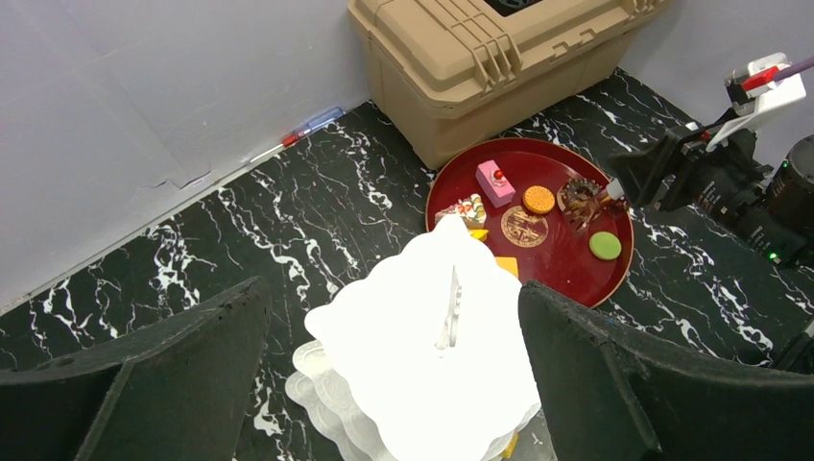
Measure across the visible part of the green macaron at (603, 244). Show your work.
Real span ≈ 4.6 cm
Edge pixels: (593, 234), (617, 257)
Span in the image = √((617 - 593)² + (257 - 234)²) = 33 px
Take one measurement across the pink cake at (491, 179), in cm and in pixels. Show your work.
Real span ≈ 7.3 cm
Edge pixels: (480, 164), (508, 203)
Span in the image = √((508 - 480)² + (203 - 164)²) = 48 px
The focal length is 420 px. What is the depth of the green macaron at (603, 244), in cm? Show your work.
Depth = focal length × real span / span in the image = 420 × 4.6 / 33 = 58.5 cm
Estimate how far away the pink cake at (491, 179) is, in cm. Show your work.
Depth = focal length × real span / span in the image = 420 × 7.3 / 48 = 63.9 cm
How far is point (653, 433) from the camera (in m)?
0.07
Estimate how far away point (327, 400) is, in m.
0.39
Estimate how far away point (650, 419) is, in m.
0.07
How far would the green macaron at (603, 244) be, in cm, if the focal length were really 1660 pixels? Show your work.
Depth = focal length × real span / span in the image = 1660 × 4.6 / 33 = 231.4 cm
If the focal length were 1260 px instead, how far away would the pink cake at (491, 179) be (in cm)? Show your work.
Depth = focal length × real span / span in the image = 1260 × 7.3 / 48 = 191.6 cm
